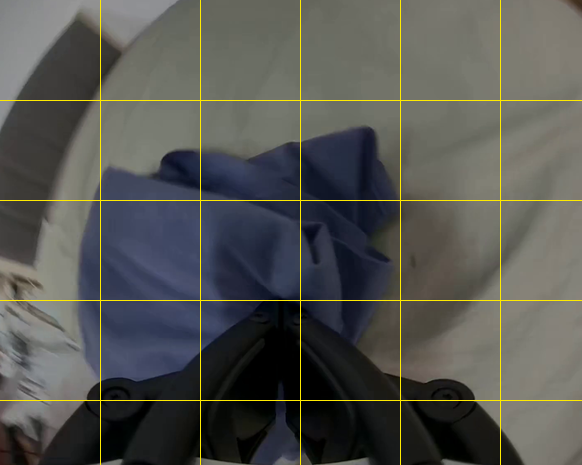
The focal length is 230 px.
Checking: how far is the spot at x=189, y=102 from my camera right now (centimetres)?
about 19.1 cm
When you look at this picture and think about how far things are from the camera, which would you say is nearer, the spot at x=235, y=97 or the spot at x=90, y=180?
the spot at x=235, y=97
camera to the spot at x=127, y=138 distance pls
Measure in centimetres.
about 24.9 cm
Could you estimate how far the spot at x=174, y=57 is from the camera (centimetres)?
about 25.1 cm
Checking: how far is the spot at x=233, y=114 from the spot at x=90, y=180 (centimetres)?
about 34.2 cm
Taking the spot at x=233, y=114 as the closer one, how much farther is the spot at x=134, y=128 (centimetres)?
about 8.2 cm
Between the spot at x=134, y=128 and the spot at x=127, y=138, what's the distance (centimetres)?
about 1.9 cm
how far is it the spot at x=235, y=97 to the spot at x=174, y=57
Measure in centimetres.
about 21.4 cm
